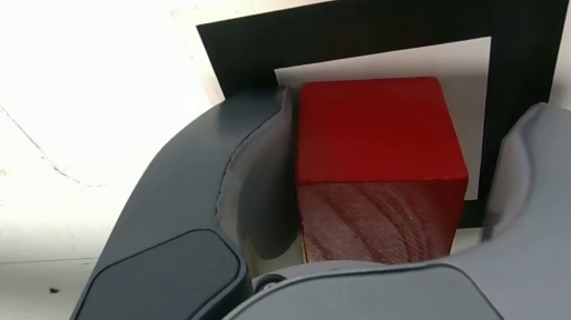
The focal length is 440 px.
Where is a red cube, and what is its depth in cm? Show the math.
Position in the image: (383, 177)
Edges: (297, 170), (465, 170)
Span in the image = 465 - 297 = 168 px
Actual span ≈ 4.0 cm
Distance = focal length * actual span / span in the image = 440 * 4.0 / 168 = 10.5 cm
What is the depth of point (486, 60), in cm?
12.3
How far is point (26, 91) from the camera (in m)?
0.14
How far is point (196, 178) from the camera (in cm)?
8.6
